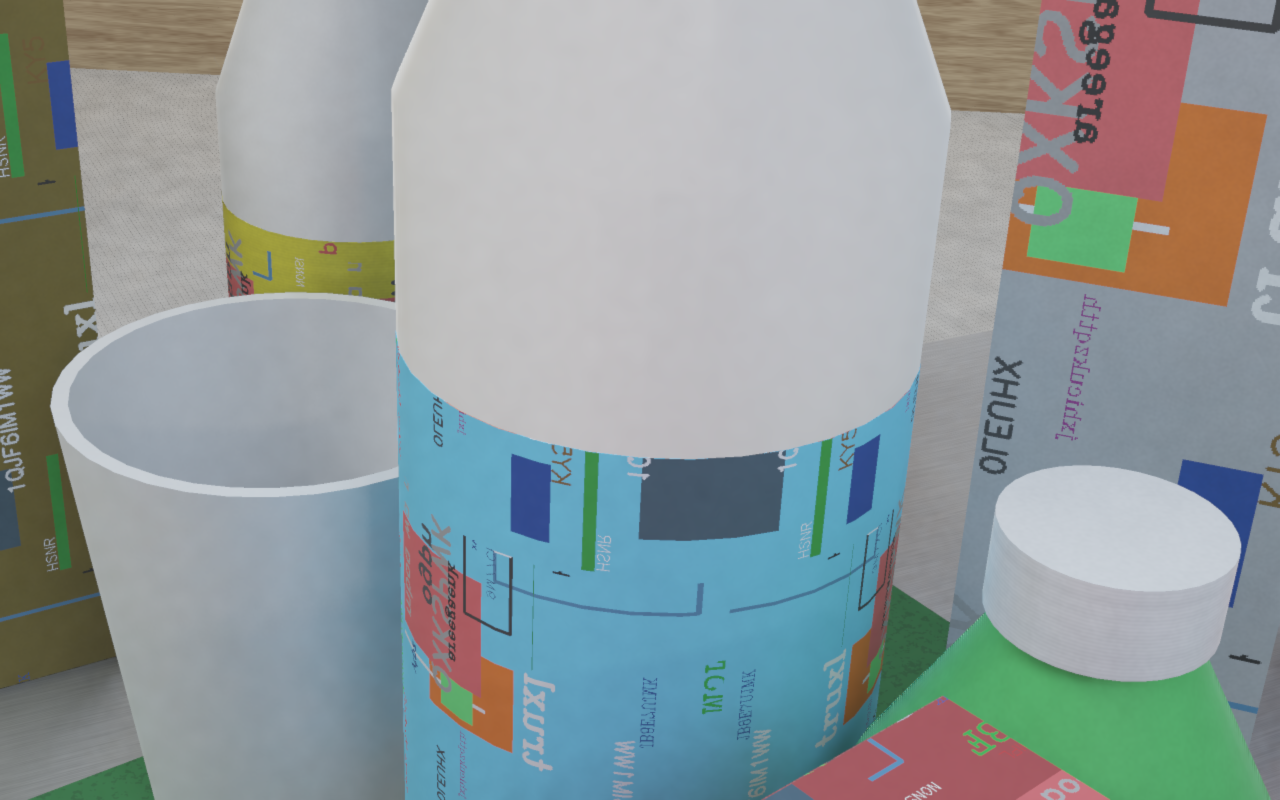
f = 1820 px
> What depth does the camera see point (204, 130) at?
2.937 meters
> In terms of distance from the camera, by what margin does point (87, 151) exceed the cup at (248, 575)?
2.513 meters
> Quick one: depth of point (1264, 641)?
0.339 meters
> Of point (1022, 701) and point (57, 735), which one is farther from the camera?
point (57, 735)
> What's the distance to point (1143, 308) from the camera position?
0.319 meters
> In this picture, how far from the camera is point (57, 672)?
0.432 meters
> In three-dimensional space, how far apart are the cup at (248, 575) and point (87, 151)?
2.668 meters
